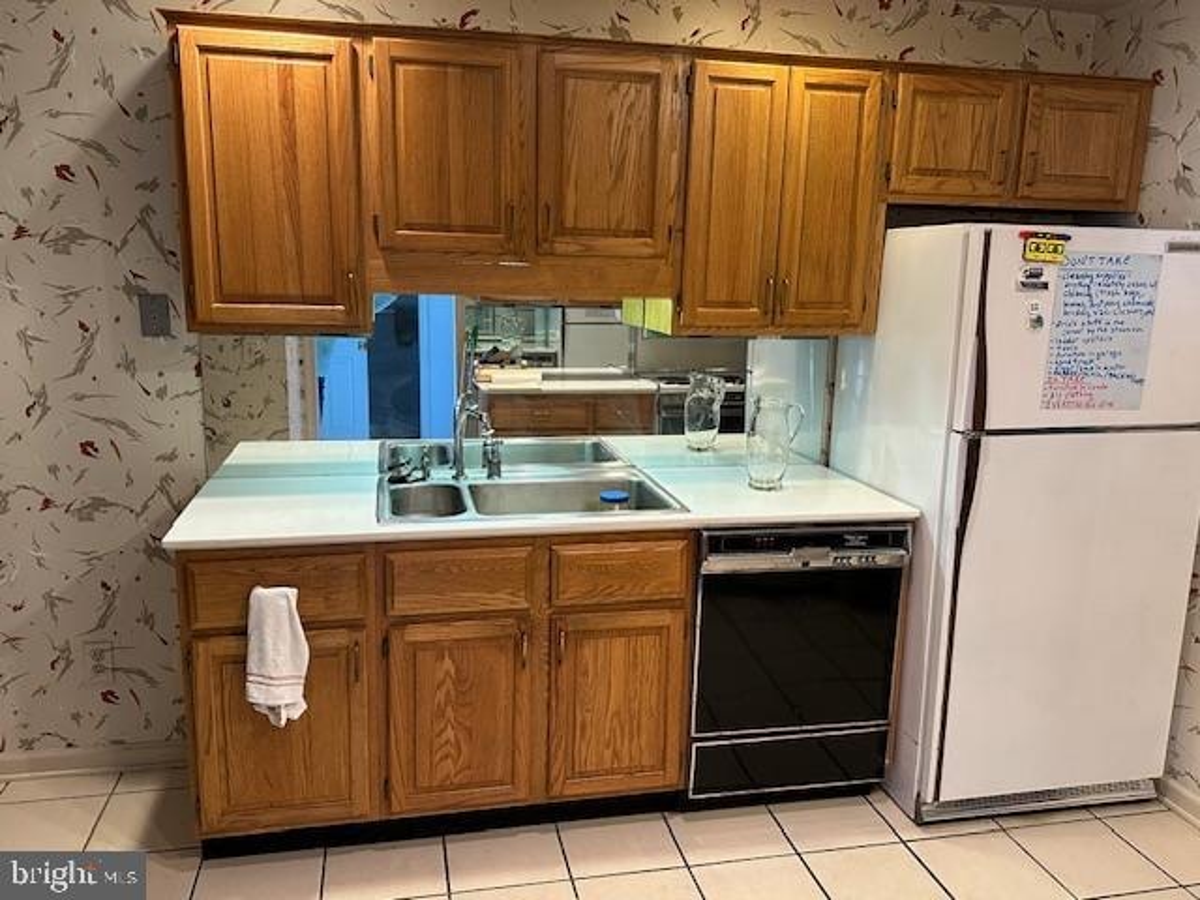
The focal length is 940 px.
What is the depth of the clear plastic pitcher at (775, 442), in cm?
297.3
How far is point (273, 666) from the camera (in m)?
2.230
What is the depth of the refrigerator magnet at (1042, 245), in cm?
237.5
